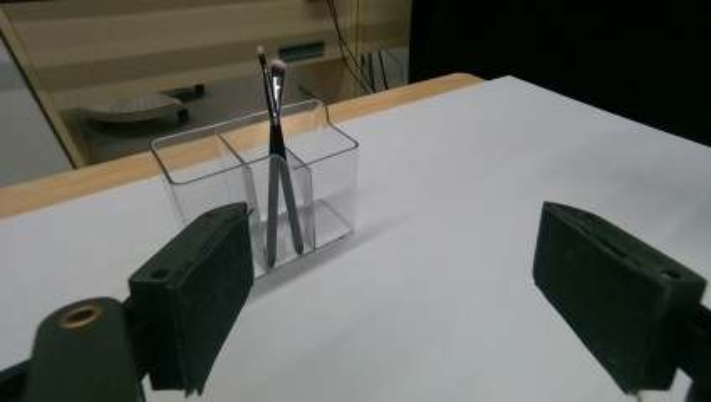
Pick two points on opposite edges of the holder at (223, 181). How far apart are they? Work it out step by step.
True span ≈ 12.8 cm
Opposite edges: (182, 219), (355, 143)
Span in the image = √((355 - 182)² + (219 - 143)²) = 189 px
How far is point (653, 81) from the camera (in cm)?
87.9
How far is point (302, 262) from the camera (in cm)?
28.9
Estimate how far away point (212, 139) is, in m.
0.254
